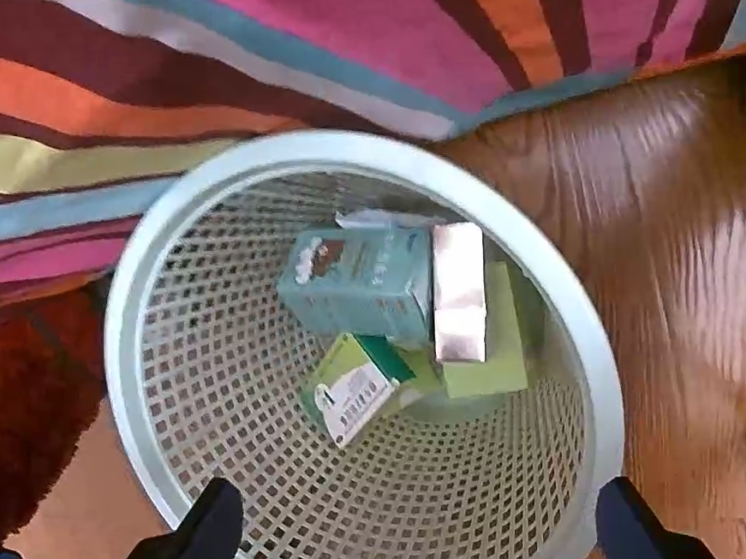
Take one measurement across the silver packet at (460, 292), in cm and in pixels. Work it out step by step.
True size ≈ 3.1 cm
Opposite edges: (432, 293), (485, 292)
Apparent size = √((485 - 432)² + (293 - 292)²) = 53 px
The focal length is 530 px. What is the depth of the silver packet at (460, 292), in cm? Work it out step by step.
Depth = focal length · true size / apparent size = 530 · 3.1 / 53 = 31.0 cm
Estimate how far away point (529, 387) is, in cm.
35.1
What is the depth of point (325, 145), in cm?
18.4
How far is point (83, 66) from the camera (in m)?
0.089
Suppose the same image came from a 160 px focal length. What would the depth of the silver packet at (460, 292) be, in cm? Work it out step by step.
Depth = focal length · true size / apparent size = 160 · 3.1 / 53 = 9.4 cm
